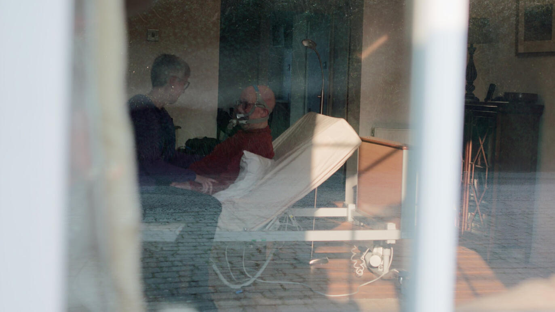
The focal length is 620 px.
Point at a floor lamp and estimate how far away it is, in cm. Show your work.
Location: (312, 47)
Opposite edges: (312, 40), (317, 264)
Size in the image = sqrt((317 - 312)^2 + (264 - 40)^2) = 224 px
Actual size ≈ 165.6 cm
Depth = focal length * actual size / size in the image = 620 * 165.6 / 224 = 458.4 cm
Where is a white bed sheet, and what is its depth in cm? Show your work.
Location: (293, 171)
Opposite edges: (218, 230), (346, 122)
Size in the image = sqrt((346 - 218)^2 + (230 - 122)^2) = 167 px
Actual size ≈ 95.2 cm
Depth = focal length * actual size / size in the image = 620 * 95.2 / 167 = 353.4 cm
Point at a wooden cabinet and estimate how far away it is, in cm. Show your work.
Location: (501, 172)
Opposite edges: (499, 246), (501, 102)
Size in the image = sqrt((501 - 499)^2 + (246 - 102)^2) = 144 px
Actual size ≈ 96.0 cm
Depth = focal length * actual size / size in the image = 620 * 96.0 / 144 = 413.3 cm
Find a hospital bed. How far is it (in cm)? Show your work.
Location: (300, 179)
Opposite edges: (144, 224), (404, 181)
Size in the image = sqrt((404 - 144)^2 + (224 - 181)^2) = 264 px
Actual size ≈ 149.5 cm
Depth = focal length * actual size / size in the image = 620 * 149.5 / 264 = 351.1 cm
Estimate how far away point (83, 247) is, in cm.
192.2
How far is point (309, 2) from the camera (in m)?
4.672
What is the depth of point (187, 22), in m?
4.399
